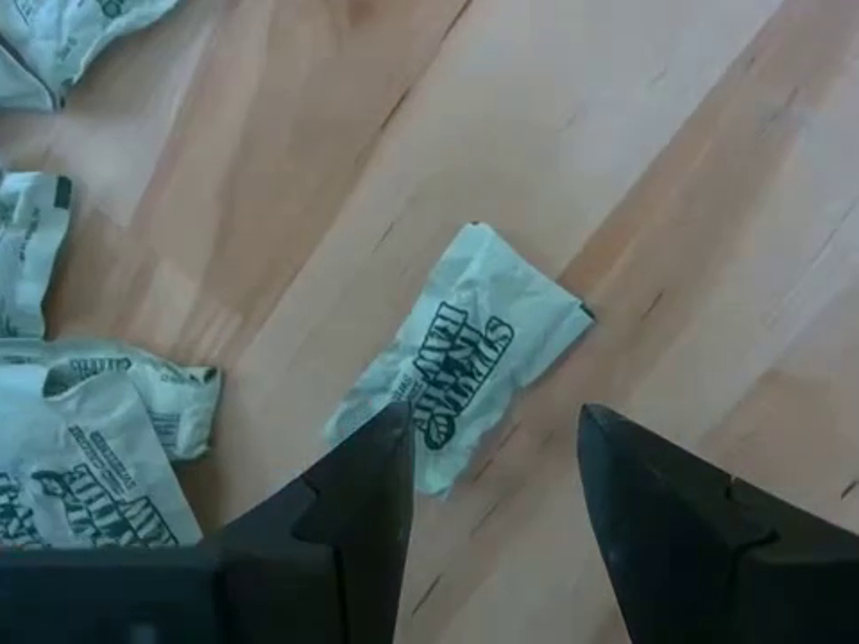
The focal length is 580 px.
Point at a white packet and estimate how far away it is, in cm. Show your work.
Location: (494, 322)
Opposite edges: (400, 325), (505, 409)
Apparent span = sqrt((505 - 400)**2 + (409 - 325)**2) = 134 px
Actual span ~ 2.8 cm
Depth = focal length * actual span / apparent span = 580 * 2.8 / 134 = 12.1 cm
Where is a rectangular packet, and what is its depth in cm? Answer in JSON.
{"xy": [59, 466], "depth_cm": 12.2}
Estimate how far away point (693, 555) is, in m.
0.066
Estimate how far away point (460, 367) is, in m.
0.118
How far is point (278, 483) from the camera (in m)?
0.135
